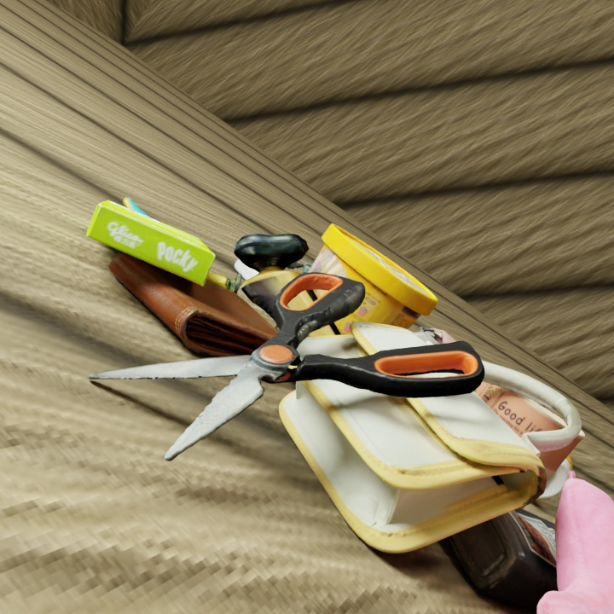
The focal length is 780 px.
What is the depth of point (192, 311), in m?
0.571
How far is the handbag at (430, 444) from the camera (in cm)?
50.8
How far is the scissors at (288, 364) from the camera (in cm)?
45.9
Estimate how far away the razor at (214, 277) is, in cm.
70.3
